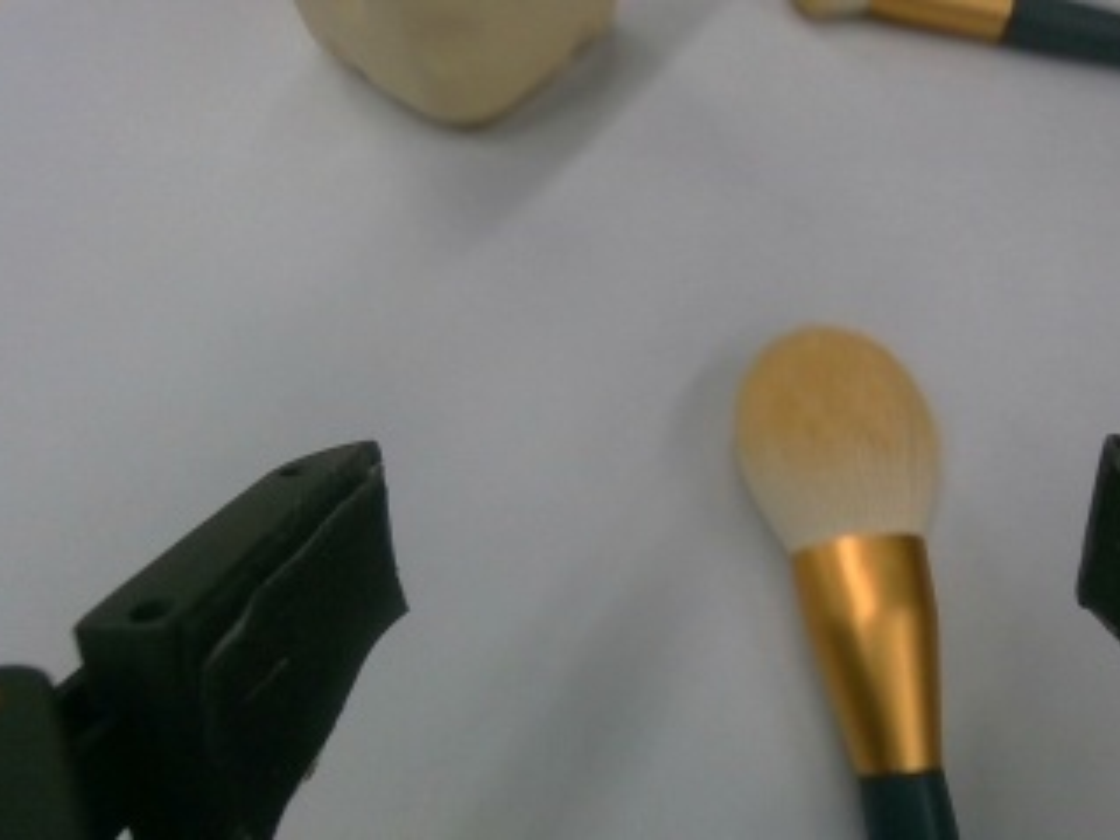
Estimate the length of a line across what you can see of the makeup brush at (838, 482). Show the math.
Physical span ≈ 9.0 cm
Edges: (831, 330), (851, 763)
Apparent span = √((851 − 831)² + (763 − 330)²) = 433 px
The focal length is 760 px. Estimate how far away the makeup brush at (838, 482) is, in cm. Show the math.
Distance from the camera = focal length × physical span ÷ apparent span = 760 × 9.0 ÷ 433 = 15.8 cm
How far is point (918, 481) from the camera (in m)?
0.160
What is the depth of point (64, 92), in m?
0.239
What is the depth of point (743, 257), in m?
0.217
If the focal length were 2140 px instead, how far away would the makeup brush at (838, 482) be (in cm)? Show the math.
Distance from the camera = focal length × physical span ÷ apparent span = 2140 × 9.0 ÷ 433 = 44.5 cm
